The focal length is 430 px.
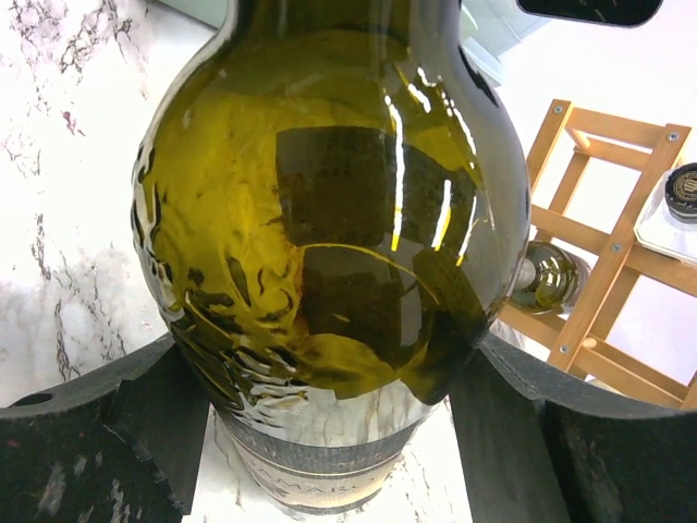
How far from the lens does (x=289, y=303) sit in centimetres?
6.4

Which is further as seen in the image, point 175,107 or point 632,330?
point 632,330

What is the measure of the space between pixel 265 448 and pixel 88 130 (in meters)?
0.199

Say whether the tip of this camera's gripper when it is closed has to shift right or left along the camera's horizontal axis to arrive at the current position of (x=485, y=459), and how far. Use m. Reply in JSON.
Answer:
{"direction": "right", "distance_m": 0.037}

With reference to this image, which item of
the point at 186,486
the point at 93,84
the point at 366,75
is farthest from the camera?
the point at 93,84

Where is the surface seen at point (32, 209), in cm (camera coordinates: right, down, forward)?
(-14.0, -2.4, 18.5)

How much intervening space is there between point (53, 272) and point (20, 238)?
19mm

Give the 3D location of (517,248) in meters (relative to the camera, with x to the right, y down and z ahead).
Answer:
(0.029, -0.003, 0.074)

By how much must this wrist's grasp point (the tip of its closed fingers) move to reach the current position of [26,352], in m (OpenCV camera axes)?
(-0.122, 0.015, 0.017)

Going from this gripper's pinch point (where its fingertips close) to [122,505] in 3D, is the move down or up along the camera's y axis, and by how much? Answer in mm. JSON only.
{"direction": "down", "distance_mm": 26}

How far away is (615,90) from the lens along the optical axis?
64.0 centimetres

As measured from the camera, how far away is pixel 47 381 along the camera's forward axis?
167 mm

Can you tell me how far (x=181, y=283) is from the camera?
68 mm

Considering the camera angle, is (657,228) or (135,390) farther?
(657,228)

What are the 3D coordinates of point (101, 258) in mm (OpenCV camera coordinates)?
(-118, -3, 200)

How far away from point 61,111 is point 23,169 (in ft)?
0.132

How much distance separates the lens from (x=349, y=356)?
6.8 centimetres

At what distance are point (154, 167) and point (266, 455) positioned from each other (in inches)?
2.95

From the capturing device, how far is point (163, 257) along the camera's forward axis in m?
0.068

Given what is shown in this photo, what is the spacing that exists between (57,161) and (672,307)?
2.235ft

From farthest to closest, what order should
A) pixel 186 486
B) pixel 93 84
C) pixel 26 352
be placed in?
pixel 93 84, pixel 26 352, pixel 186 486

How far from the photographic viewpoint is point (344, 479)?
0.116 metres

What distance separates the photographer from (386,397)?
0.077m

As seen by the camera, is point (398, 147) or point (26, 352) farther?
point (26, 352)

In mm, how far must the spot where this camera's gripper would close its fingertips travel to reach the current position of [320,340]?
83

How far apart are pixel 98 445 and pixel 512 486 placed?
0.077 metres

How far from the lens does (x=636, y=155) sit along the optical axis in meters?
0.466
